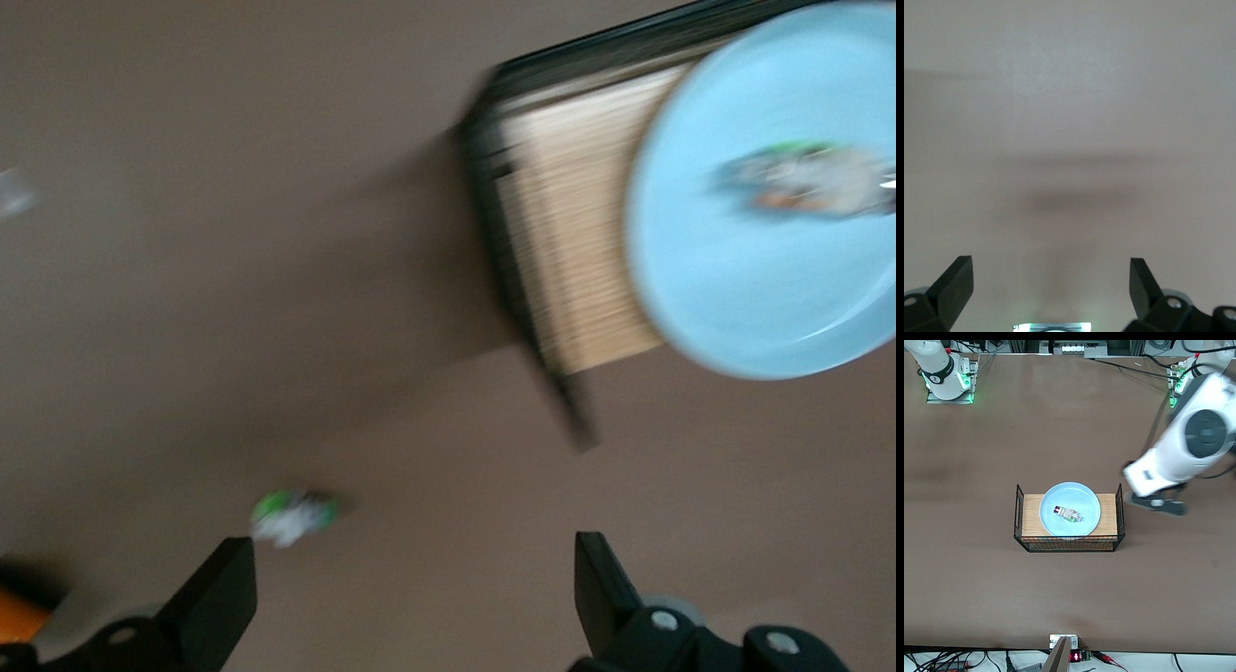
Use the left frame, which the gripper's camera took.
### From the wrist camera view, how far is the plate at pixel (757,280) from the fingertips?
Around 24.0 cm to the plate at pixel (757,280).

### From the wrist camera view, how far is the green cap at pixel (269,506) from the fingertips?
Around 37.1 cm to the green cap at pixel (269,506).

